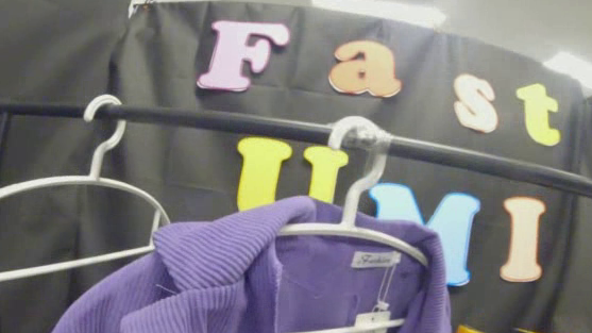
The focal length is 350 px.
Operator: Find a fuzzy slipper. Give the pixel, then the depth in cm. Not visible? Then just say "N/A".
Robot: N/A
Operator: Along the viewing direction, how far away is the spot at [209, 133]?
Robot: about 105.5 cm
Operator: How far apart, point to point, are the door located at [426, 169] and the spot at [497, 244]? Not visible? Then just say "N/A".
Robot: N/A
Operator: I want to know how far the spot at [5, 255] is from the camera.
Robot: about 64.1 cm
